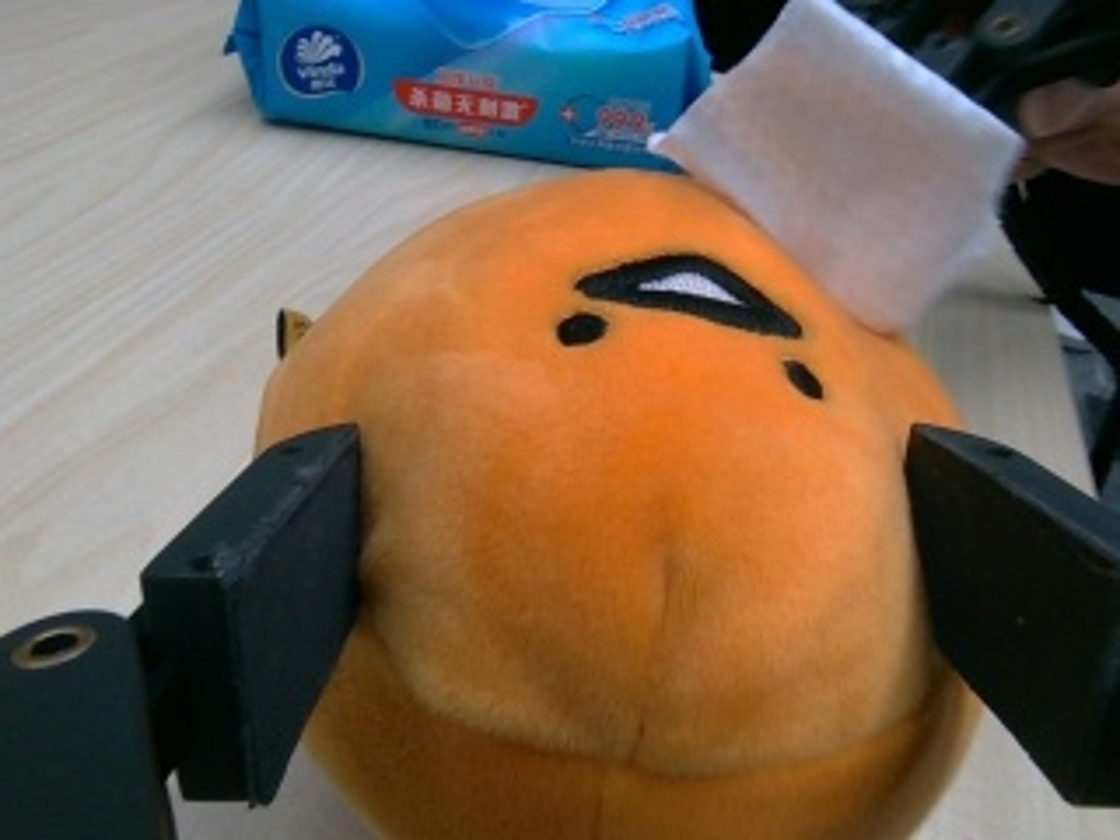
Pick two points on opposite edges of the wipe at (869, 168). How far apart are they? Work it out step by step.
Actual span ≈ 4.8 cm
Opposite edges: (744, 65), (973, 255)
Span in the image = sqrt((973 - 744)^2 + (255 - 65)^2) = 298 px
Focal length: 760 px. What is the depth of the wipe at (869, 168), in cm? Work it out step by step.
Distance = focal length * actual span / span in the image = 760 * 4.8 / 298 = 12.2 cm
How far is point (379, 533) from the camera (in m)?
0.08
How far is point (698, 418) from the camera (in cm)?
8.0
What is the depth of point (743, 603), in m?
0.07
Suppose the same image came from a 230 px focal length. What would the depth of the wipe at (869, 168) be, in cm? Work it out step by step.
Distance = focal length * actual span / span in the image = 230 * 4.8 / 298 = 3.7 cm
